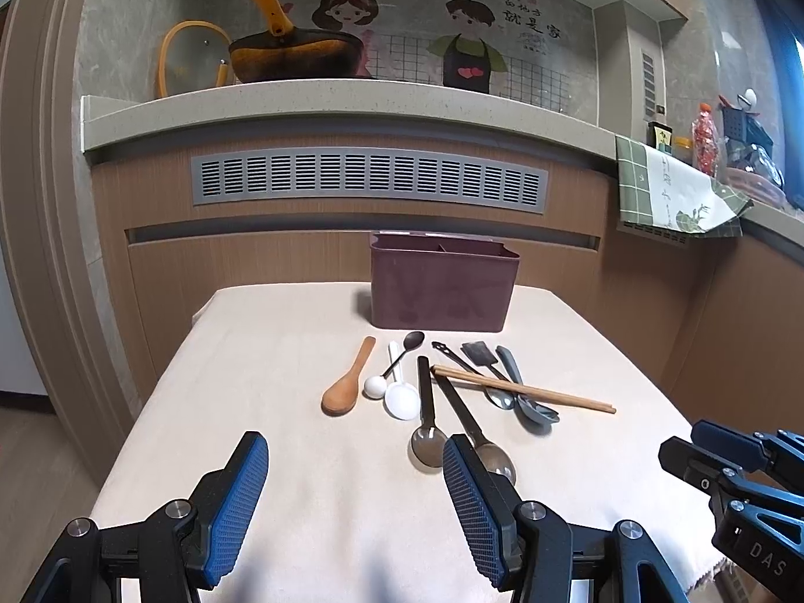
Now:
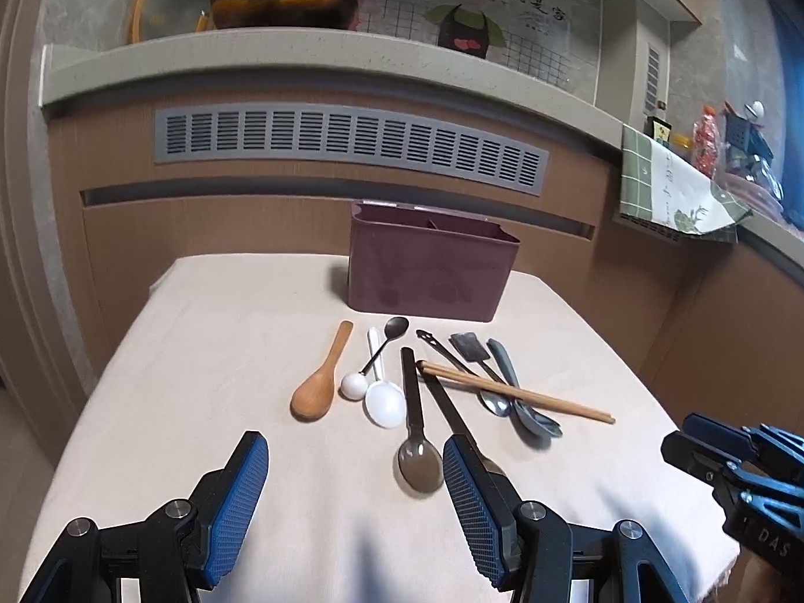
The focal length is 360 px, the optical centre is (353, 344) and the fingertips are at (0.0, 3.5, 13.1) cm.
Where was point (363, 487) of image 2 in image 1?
[382, 468]
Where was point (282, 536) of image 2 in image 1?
[304, 527]
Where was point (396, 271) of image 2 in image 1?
[414, 293]
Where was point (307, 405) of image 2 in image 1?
[335, 402]
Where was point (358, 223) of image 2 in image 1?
[375, 251]
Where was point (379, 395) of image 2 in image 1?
[397, 393]
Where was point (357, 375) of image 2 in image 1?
[378, 377]
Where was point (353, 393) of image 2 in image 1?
[374, 393]
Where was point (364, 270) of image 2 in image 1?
[384, 293]
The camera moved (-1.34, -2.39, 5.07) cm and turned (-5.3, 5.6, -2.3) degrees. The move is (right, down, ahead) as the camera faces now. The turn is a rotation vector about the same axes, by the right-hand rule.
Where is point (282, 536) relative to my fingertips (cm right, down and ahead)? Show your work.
Match in image 1: (304, 527)
Lens distortion: too large to triangulate
Estimated depth ≈ 18.2 cm
Right of the camera ≈ -4.1 cm
Down from the camera ≈ 11.0 cm
From the fingertips = (right, down, depth) − fingertips = (-4.1, 11.0, 18.2) − (0.0, 3.5, 13.1) = (-4.1, 7.5, 5.1) cm
Between the fingers? no
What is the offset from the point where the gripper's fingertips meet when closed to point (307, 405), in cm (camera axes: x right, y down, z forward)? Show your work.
Match in image 1: (335, 402)
Lens distortion: small
Without the rotation = (335, 402) rotated by (5.3, -5.6, 2.3) degrees = (298, 367)
Shift in y = 367 − 405 = -38 px
Pixels from centre = 367 − 344 = 23 px
Depth = (focal length × move down − pixels from centre × move ahead) ÷ shift = (360 × (-2.39) − 23 × 5.07) ÷ (-38) = (-860.4 − 116.61) ÷ (-38) = -977.01 ÷ (-38) = 25.7 cm
Right of the camera = (x − centre x) × depth ÷ focal length = (307 − 353) × 25.7 ÷ 360 = -3.3 cm
Down from the camera = (y − centre y) × depth ÷ focal length = (405 − 344) × 25.7 ÷ 360 = 4.4 cm
From the fingertips = (right, down, depth) − fingertips = (-3.3, 4.4, 25.7) − (0.0, 3.5, 13.1) = (-3.3, 0.9, 12.6) cm
Between the fingers? no
